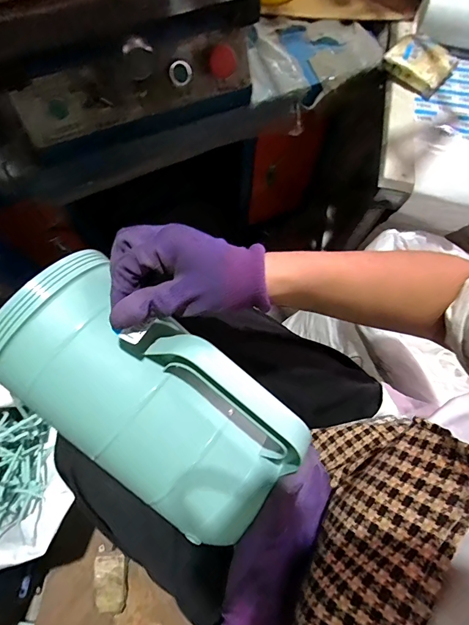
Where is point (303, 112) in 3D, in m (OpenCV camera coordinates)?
(0.124, -0.358, 0.658)

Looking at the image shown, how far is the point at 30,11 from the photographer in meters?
0.447

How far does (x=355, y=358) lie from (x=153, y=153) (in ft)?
1.562

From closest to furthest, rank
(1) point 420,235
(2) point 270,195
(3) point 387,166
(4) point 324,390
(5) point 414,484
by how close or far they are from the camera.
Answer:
(5) point 414,484 < (4) point 324,390 < (3) point 387,166 < (1) point 420,235 < (2) point 270,195

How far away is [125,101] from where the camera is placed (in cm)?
53.2

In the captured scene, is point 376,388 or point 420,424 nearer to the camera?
point 420,424

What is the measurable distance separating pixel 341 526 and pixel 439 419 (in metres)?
0.116

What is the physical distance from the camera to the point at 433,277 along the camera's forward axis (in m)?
0.335

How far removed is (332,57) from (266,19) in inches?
5.49

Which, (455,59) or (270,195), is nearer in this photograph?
(455,59)

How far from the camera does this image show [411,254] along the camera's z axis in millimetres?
346

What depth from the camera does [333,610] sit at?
232 millimetres

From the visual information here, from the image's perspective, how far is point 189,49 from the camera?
1.694 feet

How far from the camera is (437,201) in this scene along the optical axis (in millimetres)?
558

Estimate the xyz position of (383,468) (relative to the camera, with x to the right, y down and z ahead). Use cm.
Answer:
(11.5, 12.0, 28.0)

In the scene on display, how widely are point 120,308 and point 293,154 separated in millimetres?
738

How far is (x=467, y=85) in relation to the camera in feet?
2.009

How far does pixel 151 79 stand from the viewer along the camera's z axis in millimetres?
523

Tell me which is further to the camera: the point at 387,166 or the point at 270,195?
the point at 270,195

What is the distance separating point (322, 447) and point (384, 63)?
62.2 cm

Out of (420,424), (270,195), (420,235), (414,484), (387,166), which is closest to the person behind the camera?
(414,484)

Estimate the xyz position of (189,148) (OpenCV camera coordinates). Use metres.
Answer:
(-0.073, -0.268, 0.602)

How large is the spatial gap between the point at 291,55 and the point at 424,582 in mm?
749
